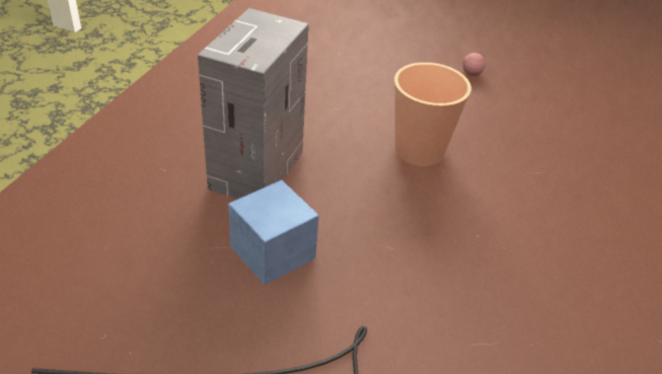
**Can you measure the box at (253, 101) to the cup at (427, 120)? Measure in cm.**
~19.1 cm

**Can you measure the block at (273, 231) to the ball at (473, 64)? Measure in cm.**
~42.2 cm

**Can you measure the point at (139, 319) to the point at (208, 139)? Measure in cm.**
~18.0 cm

**Can you measure the point at (152, 269) to the point at (281, 212)? Measure in cm.**
~12.8 cm

**Can you measure the point at (300, 338) to the point at (190, 76)? Measure in cm.**
~41.1 cm

**Is the box at (253, 101) located more distant from the camera compared to the cup at (427, 120)? Yes or no?**
no

**Compare the ball at (473, 64) with the block at (273, 231): which one is closer to the camera?**
the block

**Where along the depth axis is the point at (139, 319), counting from the camera? Measure in cm.**
~57.3 cm

